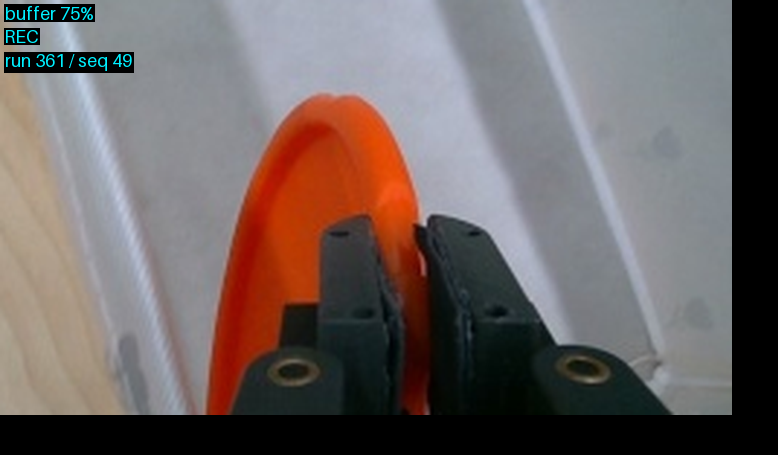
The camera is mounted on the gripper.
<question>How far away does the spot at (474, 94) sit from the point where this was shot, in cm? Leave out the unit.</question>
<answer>36.3</answer>
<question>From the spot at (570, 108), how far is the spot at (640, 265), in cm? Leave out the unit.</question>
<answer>10.0</answer>
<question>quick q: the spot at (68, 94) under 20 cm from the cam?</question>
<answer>yes</answer>
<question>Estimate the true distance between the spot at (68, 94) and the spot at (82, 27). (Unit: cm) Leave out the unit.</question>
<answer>22.0</answer>
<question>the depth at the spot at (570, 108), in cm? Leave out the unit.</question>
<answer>38.1</answer>
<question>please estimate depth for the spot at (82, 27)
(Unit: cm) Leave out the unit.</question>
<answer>30.3</answer>
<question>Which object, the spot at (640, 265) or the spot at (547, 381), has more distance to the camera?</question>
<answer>spot at (640, 265)</answer>
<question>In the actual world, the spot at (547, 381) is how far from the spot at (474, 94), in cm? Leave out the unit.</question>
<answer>30.8</answer>
